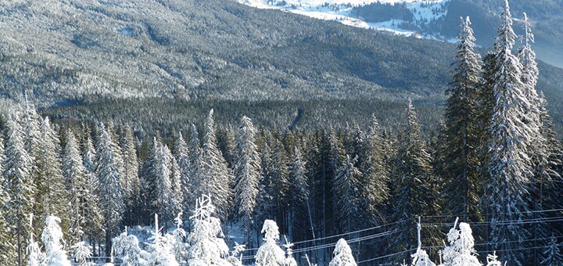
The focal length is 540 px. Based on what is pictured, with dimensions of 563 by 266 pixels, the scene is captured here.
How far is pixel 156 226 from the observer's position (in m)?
10.0

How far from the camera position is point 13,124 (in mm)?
35375

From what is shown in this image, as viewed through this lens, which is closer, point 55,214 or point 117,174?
point 55,214

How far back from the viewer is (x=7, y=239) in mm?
35938

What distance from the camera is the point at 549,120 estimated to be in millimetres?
33906

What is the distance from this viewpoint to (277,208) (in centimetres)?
5831

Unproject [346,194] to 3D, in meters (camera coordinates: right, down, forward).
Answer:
(5.46, 5.20, 45.31)

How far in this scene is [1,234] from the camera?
3500 cm

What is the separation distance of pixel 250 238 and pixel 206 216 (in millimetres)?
44763

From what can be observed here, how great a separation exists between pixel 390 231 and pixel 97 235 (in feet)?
110

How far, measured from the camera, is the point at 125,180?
6588 centimetres

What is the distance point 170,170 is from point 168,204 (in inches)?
177

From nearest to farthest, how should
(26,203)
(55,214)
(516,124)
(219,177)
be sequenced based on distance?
1. (516,124)
2. (26,203)
3. (55,214)
4. (219,177)

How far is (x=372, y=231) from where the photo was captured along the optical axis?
157 ft

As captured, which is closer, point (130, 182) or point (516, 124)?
point (516, 124)

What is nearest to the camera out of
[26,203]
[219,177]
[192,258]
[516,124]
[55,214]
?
[192,258]

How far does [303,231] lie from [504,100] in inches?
1385

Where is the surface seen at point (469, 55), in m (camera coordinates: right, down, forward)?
(10.07, -4.12, 28.64)

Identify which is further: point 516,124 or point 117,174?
point 117,174

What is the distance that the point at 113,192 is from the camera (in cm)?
5525

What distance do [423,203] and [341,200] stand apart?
51.1 feet

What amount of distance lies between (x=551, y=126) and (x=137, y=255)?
103ft

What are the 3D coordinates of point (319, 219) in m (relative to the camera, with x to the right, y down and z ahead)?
(4.17, 9.49, 58.78)
